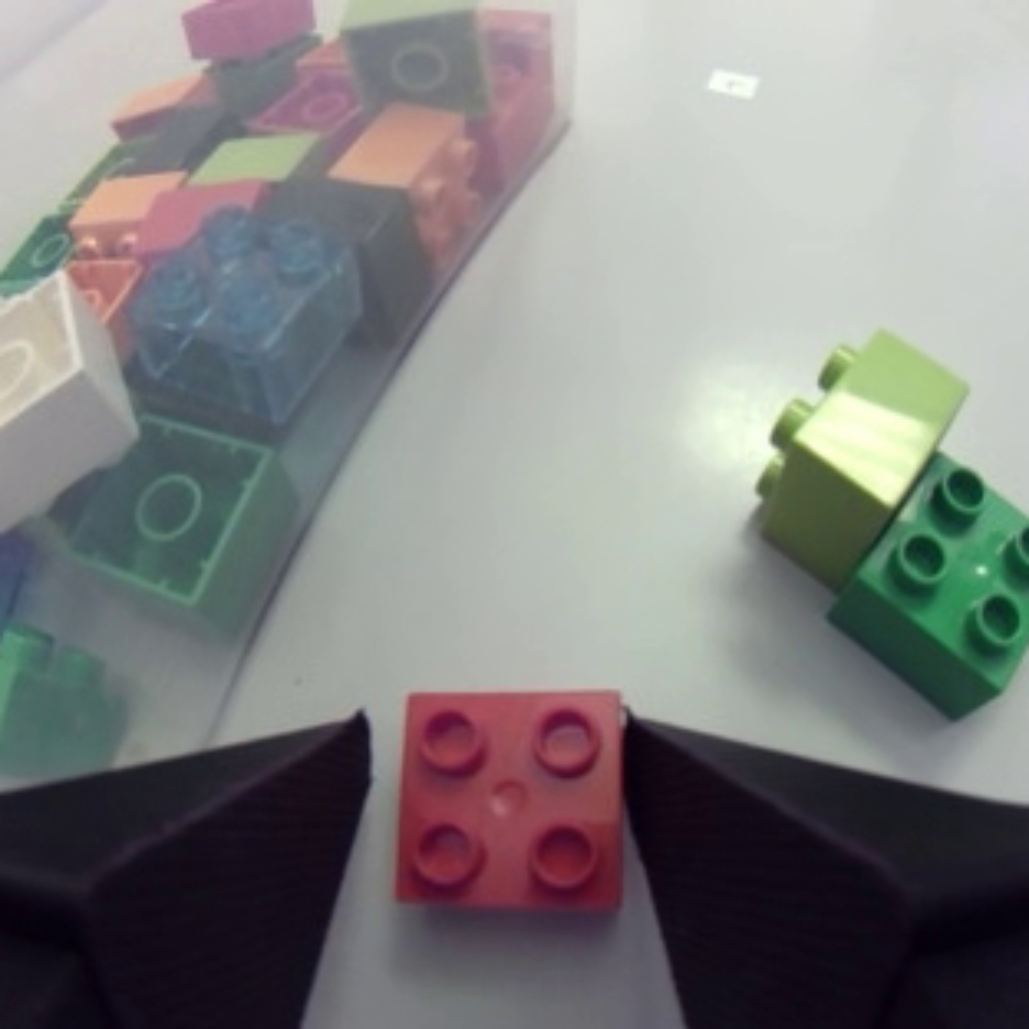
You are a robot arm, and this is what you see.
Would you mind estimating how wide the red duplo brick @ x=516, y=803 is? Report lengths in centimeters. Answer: 3.1 centimeters
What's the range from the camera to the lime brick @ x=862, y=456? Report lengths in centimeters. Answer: 10.1 centimeters
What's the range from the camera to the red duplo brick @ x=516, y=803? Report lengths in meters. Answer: 0.101 meters
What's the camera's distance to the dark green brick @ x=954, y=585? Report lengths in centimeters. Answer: 10.1 centimeters
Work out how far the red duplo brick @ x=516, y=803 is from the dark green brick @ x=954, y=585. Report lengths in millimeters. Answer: 75 millimeters
